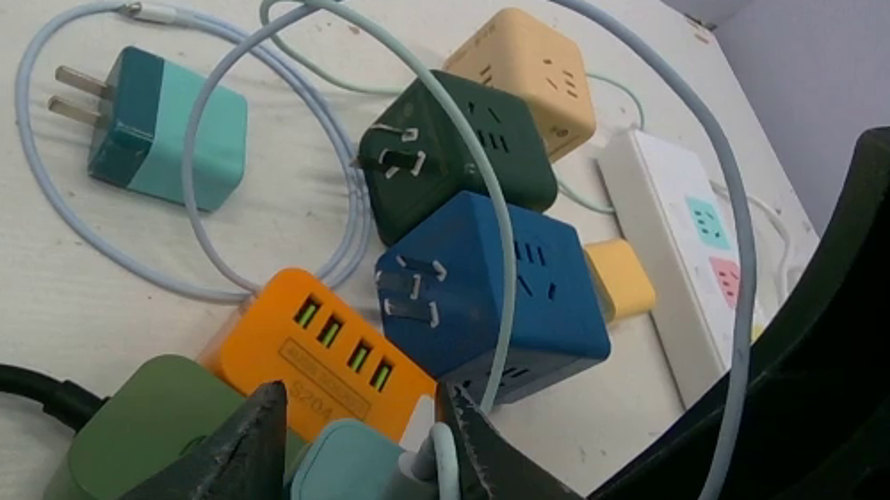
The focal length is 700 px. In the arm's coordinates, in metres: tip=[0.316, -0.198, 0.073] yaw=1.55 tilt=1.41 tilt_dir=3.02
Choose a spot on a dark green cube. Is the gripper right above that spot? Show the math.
Dark green cube: pixel (410, 182)
Going straight down, the gripper lands at: (223, 482)
Error right in the image ≈ 0.051 m
Error up in the image ≈ 0.121 m
Image right, in the arm's axes = (cos(yaw), sin(yaw)) = (cos(1.55), sin(1.55)) = (0.021, 1.000)
Image up, in the arm's axes = (-sin(yaw), cos(yaw)) = (-1.000, 0.021)
Move = error right * image right + error up * image up = 0.051 * (0.021, 1.000) + 0.121 * (-1.000, 0.021) = (-0.120, 0.054) m
Goal = tip + move = (0.316, -0.198) + (-0.120, 0.054) = (0.196, -0.144) m
Length of the move = sqrt((-0.120)^2 + 0.054^2) = 0.132 m
Lined up (within 0.02 m)? 0.132 >= 0.02, so no
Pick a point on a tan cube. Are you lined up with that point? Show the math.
Tan cube: pixel (517, 56)
Going straight down, the gripper lands at: (223, 482)
Error right in the image ≈ 0.096 m
Error up in the image ≈ 0.201 m
Image right, in the arm's axes = (cos(yaw), sin(yaw)) = (cos(1.55), sin(1.55)) = (0.021, 1.000)
Image up, in the arm's axes = (-sin(yaw), cos(yaw)) = (-1.000, 0.021)
Move = error right * image right + error up * image up = 0.096 * (0.021, 1.000) + 0.201 * (-1.000, 0.021) = (-0.199, 0.100) m
Goal = tip + move = (0.316, -0.198) + (-0.199, 0.100) = (0.117, -0.098) m
Length of the move = sqrt((-0.199)^2 + 0.100^2) = 0.223 m
Lined up (within 0.02 m)? 0.223 >= 0.02, so no
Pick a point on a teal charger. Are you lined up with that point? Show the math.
Teal charger: pixel (148, 93)
Going straight down, the gripper lands at: (223, 482)
Error right in the image ≈ -0.050 m
Error up in the image ≈ 0.109 m
Image right, in the arm's axes = (cos(yaw), sin(yaw)) = (cos(1.55), sin(1.55)) = (0.021, 1.000)
Image up, in the arm's axes = (-sin(yaw), cos(yaw)) = (-1.000, 0.021)
Move = error right * image right + error up * image up = -0.050 * (0.021, 1.000) + 0.109 * (-1.000, 0.021) = (-0.110, -0.048) m
Goal = tip + move = (0.316, -0.198) + (-0.110, -0.048) = (0.206, -0.246) m
Length of the move = sqrt((-0.110)^2 + (-0.048)^2) = 0.120 m
Lined up (within 0.02 m)? 0.120 >= 0.02, so no
